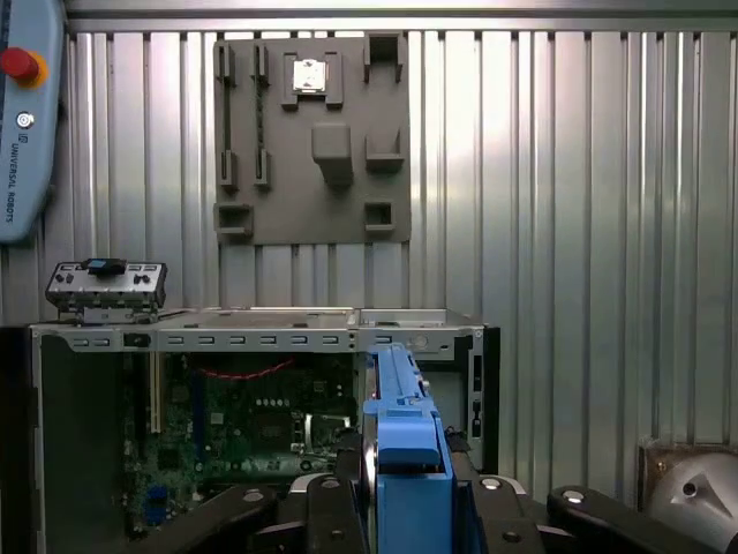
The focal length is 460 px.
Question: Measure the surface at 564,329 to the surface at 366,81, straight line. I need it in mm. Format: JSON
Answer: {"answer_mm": 341}

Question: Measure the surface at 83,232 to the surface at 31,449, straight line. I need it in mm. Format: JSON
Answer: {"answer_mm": 248}

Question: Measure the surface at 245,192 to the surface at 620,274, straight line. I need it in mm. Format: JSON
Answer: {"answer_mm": 416}

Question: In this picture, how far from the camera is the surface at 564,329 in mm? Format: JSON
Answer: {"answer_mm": 497}

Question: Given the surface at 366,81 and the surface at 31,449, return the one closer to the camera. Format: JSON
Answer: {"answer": "surface at 31,449"}

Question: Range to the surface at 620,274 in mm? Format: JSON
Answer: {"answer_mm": 496}

